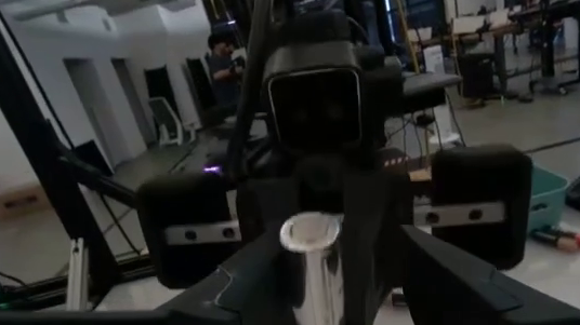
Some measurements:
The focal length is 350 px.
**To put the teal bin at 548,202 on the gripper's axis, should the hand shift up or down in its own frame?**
Down.

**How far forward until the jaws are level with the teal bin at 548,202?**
Approximately 296 mm.

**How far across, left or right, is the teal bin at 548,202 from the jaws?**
Right: 282 mm.

